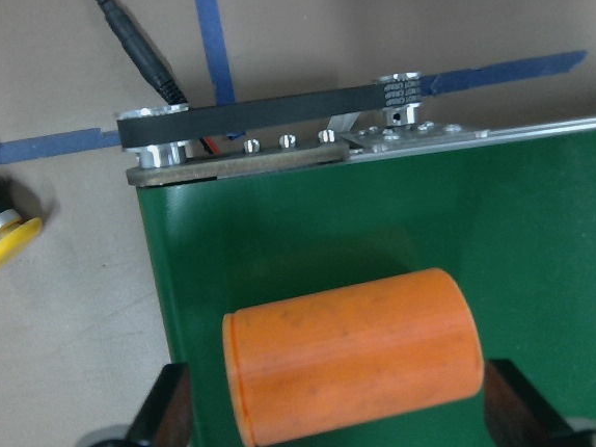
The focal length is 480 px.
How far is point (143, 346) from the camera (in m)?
0.263
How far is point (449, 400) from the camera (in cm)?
16.4
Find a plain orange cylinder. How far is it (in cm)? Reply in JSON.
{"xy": [349, 356], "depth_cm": 15.3}
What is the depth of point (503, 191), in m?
0.187
